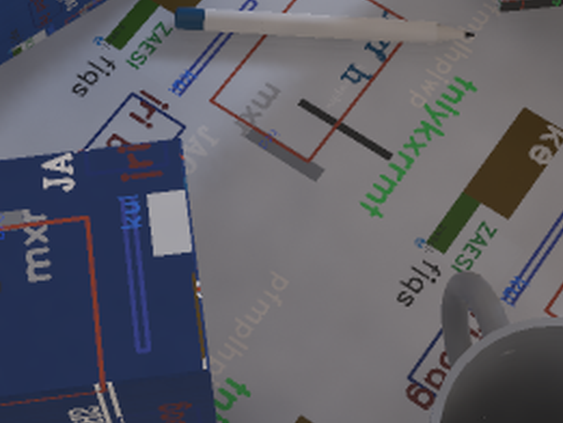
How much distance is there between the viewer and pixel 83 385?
0.390 meters

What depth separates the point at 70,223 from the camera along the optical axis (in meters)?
0.409

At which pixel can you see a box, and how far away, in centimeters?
[67,357], 39.4 centimeters

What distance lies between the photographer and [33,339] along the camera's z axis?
0.396 metres

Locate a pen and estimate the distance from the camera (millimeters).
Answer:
[316, 26], 665 millimeters

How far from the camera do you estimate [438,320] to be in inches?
24.33

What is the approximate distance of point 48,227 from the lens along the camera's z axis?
408 millimetres

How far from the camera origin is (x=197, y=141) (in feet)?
2.137
